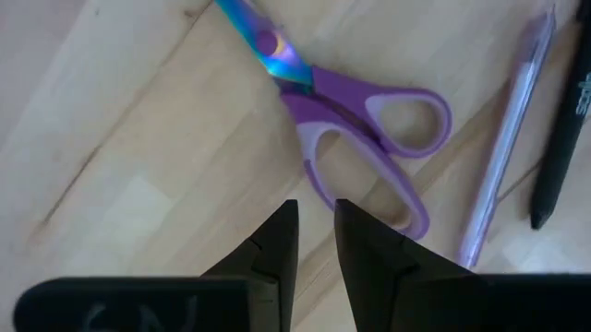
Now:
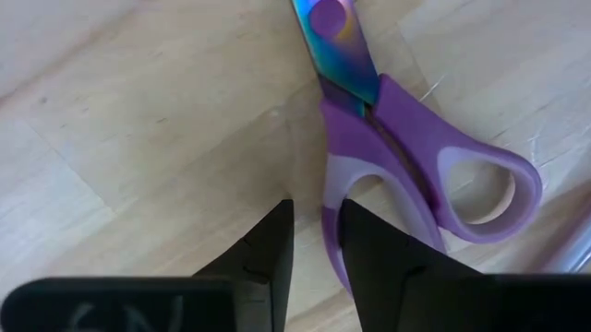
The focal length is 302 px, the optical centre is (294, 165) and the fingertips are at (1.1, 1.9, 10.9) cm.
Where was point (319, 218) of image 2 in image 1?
[305, 173]
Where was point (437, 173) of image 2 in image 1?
[369, 116]
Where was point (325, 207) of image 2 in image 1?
[305, 160]
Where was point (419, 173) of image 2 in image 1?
[359, 121]
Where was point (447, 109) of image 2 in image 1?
[366, 74]
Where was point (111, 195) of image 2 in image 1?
[169, 190]
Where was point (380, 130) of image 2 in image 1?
[323, 100]
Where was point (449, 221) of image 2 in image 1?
[390, 147]
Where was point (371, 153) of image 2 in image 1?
[321, 116]
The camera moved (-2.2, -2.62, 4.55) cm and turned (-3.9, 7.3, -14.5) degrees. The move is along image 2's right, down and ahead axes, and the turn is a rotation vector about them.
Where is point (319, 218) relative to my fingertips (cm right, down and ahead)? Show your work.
Same point in image 1: (305, 173)
Lens distortion: small
With the camera's turn undone = (305, 173) rotated by (3.9, -7.3, 14.5) degrees = (267, 150)
Parallax in y = 150 − 218 = -68 px
Pixels from centre = 150 − 165 = -15 px
Depth = (focal length × move down − pixels from centre × move ahead) ÷ parallax = (302 × (-2.62) − (-15) × 4.55) ÷ (-68) = (-791.24 − (-68.25)) ÷ (-68) = -722.99 ÷ (-68) = 10.6 cm
Right of the camera = (x − centre x) × depth ÷ focal length = (319 − 294) × 10.6 ÷ 302 = 0.9 cm
Down from the camera = (y − centre y) × depth ÷ focal length = (218 − 165) × 10.6 ÷ 302 = 1.9 cm
Offset = (right, down, depth) − fingertips = (0.9, 1.9, 10.6) − (1.1, 1.9, 10.9) = (-0.2, 0.0, -0.3) cm
Would closing now pinch that exact spot? yes
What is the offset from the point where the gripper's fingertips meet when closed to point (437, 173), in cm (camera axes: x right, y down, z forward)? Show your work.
Same point in image 1: (369, 116)
Lens distortion: small
With the camera's turn undone = (369, 116) rotated by (3.9, -7.3, 14.5) degrees = (342, 112)
Parallax in x = 342 − 437 = -95 px
Pixels from centre = 342 − 294 = 48 px
Depth = (focal length × move right − pixels from centre × move ahead) ÷ parallax = (302 × (-2.2) − 48 × 4.55) ÷ (-95) = (-664.4 − 218.4) ÷ (-95) = -882.8 ÷ (-95) = 9.3 cm
Right of the camera = (x − centre x) × depth ÷ focal length = (437 − 294) × 9.3 ÷ 302 = 4.4 cm
Down from the camera = (y − centre y) × depth ÷ focal length = (173 − 165) × 9.3 ÷ 302 = 0.2 cm
Offset = (right, down, depth) − fingertips = (4.4, 0.2, 9.3) − (1.1, 1.9, 10.9) = (3.3, -1.7, -1.6) cm
Would closing now pinch that exact spot? no
